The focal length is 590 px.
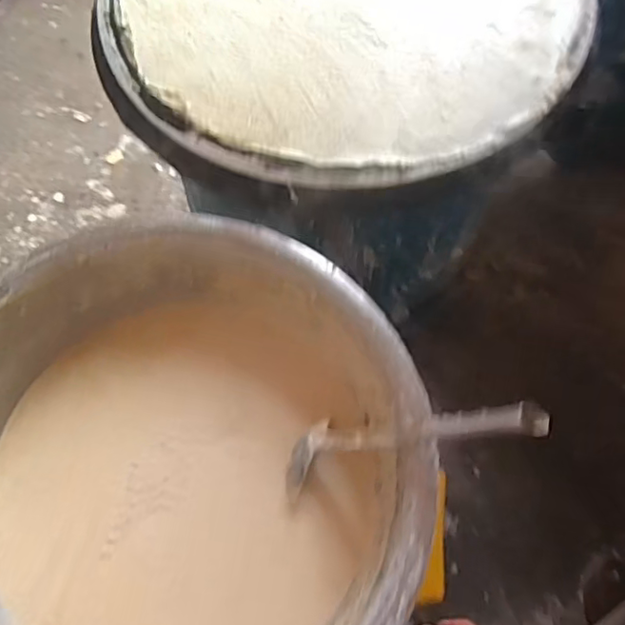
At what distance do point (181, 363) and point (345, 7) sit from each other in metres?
0.49

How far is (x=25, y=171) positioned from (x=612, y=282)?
4.967ft

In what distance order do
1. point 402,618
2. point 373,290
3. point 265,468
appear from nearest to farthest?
point 402,618 < point 265,468 < point 373,290

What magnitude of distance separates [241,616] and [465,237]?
0.68 meters

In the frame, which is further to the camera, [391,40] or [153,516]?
[391,40]

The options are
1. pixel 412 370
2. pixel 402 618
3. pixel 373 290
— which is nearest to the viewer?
pixel 402 618

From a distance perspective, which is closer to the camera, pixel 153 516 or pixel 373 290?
pixel 153 516

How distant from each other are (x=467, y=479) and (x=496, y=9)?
877mm

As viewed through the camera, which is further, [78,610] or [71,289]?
[71,289]

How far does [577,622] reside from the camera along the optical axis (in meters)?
1.11

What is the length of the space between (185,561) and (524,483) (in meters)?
0.82

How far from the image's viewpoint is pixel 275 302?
716 mm

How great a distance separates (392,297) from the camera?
3.397 feet

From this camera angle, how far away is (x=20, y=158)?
1.58 meters

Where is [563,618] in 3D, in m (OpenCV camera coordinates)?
(0.487, 0.599, 1.120)

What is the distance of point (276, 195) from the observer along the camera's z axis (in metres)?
0.66

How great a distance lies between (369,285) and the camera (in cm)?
96.1

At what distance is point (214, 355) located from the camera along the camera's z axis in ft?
2.44

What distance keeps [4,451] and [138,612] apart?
0.833 ft

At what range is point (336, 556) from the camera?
64.1 centimetres

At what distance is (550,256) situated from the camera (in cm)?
150.2

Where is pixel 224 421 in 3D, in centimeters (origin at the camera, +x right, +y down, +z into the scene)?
(-10.9, 13.7, 71.8)

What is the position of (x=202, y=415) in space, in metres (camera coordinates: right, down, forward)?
(-0.138, 0.130, 0.723)
